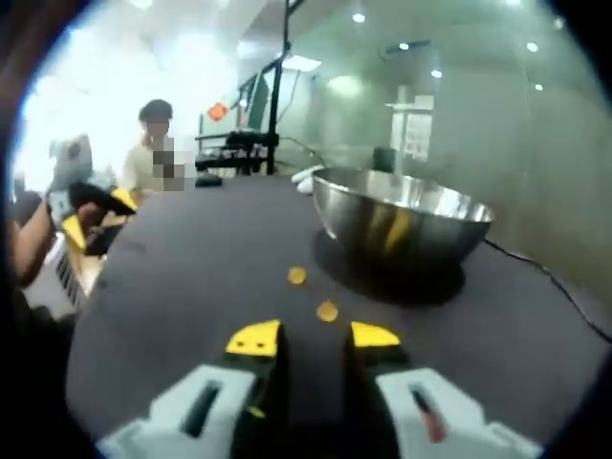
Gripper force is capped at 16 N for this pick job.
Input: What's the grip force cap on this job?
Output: 16 N
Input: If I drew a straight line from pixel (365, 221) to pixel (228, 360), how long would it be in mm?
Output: About 112 millimetres apart.
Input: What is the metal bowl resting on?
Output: It's on the dark grey tabletop.
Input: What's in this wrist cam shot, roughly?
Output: A gripper with yellow tips over a dark table holding a shiny metal bowl and small yellowish pieces, with a person in the background.
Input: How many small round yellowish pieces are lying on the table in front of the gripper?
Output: Two
